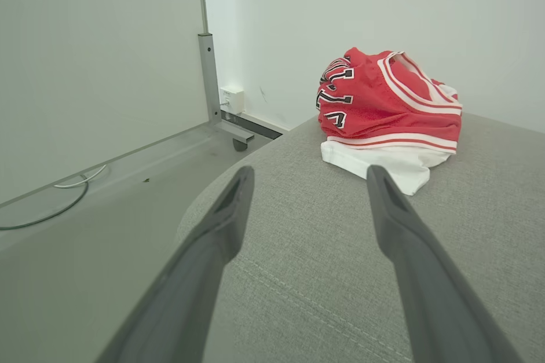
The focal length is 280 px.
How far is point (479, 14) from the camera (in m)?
0.60
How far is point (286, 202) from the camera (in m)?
0.29
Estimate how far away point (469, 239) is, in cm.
25.1
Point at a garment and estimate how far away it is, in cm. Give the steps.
Pixel: (390, 110)
Edge pixels: (318, 89), (456, 143)
Size in pixels = √((456 − 318)² + (143 − 89)²) = 148 px
Real size ≈ 18.0 cm
Depth = focal length × real size / size in pixels = 280 × 18.0 / 148 = 34.1 cm
